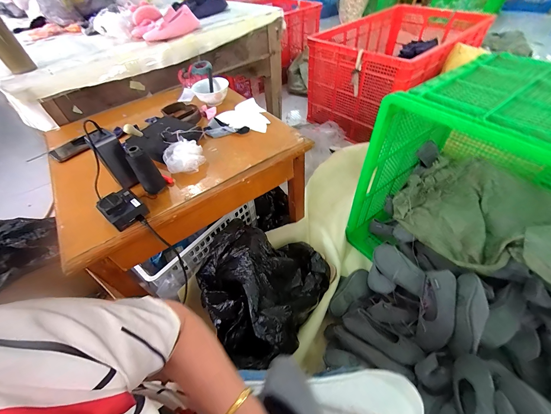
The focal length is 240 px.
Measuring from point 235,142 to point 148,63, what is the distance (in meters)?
0.536

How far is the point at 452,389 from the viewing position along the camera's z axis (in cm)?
62.9

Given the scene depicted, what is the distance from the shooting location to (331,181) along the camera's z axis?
4.237 ft

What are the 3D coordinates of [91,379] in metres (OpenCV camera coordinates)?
(-0.141, 0.133, 0.187)

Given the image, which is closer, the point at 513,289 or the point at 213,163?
the point at 213,163

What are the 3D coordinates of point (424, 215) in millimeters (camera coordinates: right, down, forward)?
(556, 33, 905)

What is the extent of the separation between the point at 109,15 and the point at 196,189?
91.4 centimetres

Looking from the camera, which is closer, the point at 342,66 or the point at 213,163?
the point at 213,163

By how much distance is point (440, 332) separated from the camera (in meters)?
0.719

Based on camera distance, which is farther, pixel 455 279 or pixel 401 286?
pixel 401 286

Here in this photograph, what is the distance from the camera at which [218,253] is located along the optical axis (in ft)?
2.590

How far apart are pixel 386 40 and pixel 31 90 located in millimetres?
2200

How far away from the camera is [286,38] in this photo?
1.917m

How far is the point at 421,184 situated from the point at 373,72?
671 millimetres

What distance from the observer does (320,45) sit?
4.636ft

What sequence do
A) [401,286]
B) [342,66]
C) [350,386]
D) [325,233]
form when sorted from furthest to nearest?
[342,66] > [325,233] > [401,286] > [350,386]

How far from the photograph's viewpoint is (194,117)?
2.485 feet

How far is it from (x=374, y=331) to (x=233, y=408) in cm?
53.6

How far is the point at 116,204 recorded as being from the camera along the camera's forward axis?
498mm

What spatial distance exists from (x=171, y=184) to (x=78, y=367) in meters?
0.462

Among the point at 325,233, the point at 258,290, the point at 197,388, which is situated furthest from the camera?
the point at 325,233

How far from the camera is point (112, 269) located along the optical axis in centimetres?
54.5

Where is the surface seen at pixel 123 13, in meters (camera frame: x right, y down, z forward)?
(-0.576, -0.736, 0.923)
